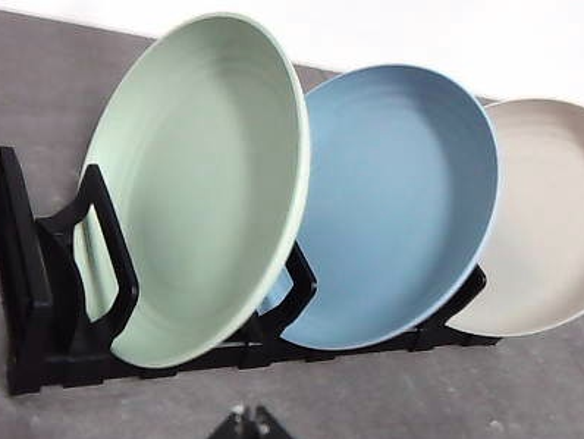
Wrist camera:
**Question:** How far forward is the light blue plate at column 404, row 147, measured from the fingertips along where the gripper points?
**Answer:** 35.0 cm.

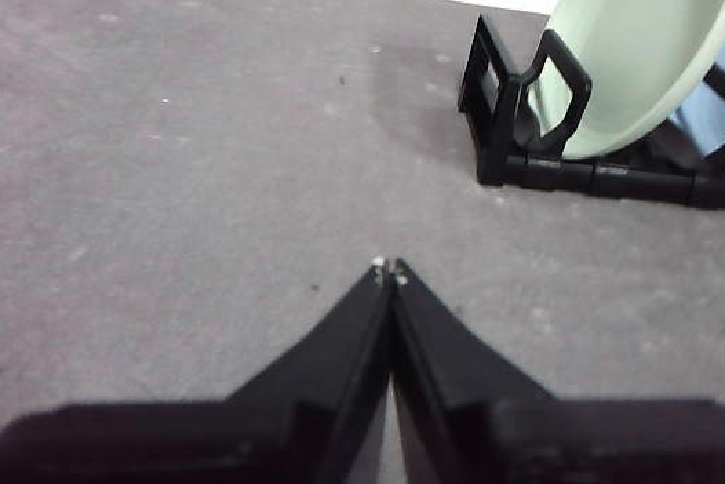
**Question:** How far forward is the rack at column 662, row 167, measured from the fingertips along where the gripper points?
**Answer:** 29.7 cm.

